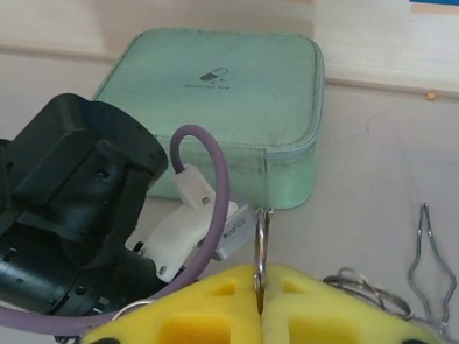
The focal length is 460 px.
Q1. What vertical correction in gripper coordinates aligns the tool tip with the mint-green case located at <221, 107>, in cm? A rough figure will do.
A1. down: 13

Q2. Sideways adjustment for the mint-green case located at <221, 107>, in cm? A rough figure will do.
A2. left: 4

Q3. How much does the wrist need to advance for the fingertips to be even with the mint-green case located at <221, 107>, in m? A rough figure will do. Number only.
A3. 0.38

